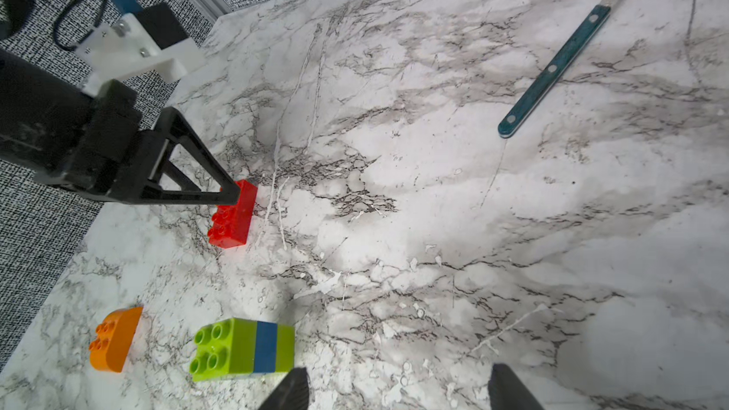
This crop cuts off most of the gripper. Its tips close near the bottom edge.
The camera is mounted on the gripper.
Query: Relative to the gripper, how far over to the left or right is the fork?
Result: With respect to the gripper tips, the lateral displacement of the fork is 10.0 centimetres right.
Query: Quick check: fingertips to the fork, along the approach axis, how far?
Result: Depth-wise, along the approach, the fork lies in front of the fingers by 17.3 centimetres.
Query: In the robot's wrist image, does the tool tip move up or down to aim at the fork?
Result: Seen from the hand camera, aiming at the fork calls for a shift up.
